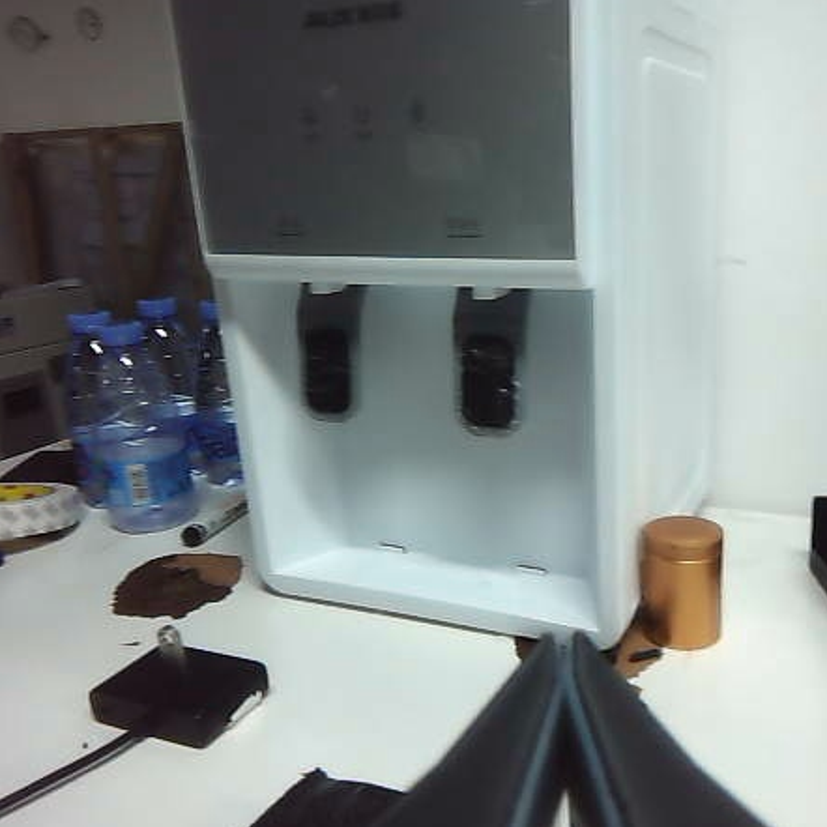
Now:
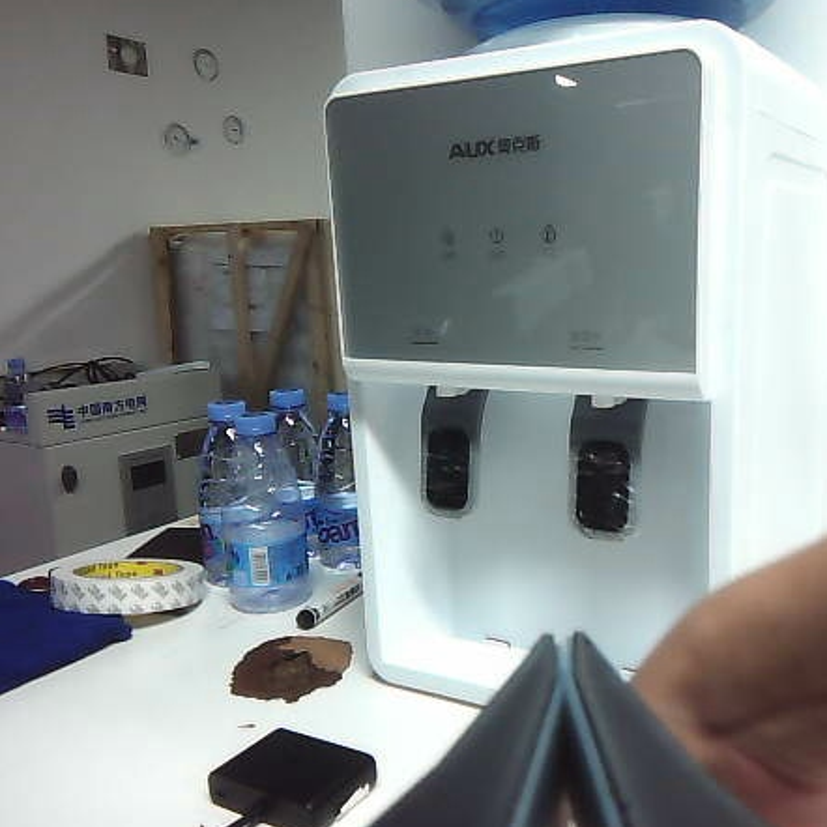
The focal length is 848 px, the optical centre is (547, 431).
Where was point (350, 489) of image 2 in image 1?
[231, 400]
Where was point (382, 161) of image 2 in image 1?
[232, 34]
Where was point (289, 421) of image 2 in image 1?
[161, 333]
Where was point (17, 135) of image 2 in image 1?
out of view
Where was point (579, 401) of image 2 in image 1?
[460, 294]
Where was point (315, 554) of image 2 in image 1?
[201, 473]
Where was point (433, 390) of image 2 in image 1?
[306, 287]
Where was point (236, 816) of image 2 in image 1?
[120, 732]
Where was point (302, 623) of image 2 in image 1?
[188, 541]
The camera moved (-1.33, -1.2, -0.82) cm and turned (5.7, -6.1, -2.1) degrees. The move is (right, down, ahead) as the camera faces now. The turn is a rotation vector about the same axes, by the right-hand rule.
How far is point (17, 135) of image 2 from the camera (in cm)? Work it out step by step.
In image 1: out of view, so can't triangulate
Depth ≈ 202.9 cm
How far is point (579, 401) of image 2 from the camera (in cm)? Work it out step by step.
In image 1: (460, 294)
Lens distortion: small
With the camera's turn undone = (460, 294) rotated by (-5.7, 6.1, 2.1) degrees = (555, 379)
Parallax in x = 555 - 579 = -24 px
Pixels from centre = 555 - 547 = 8 px
Depth = (focal length · move right - pixels from centre · move ahead) / parallax = (848 · (-1.33) - 8 · (-0.82)) / (-24) = (-1127.84 - (-6.56)) / (-24) = -1121.28 / (-24) = 46.7 cm
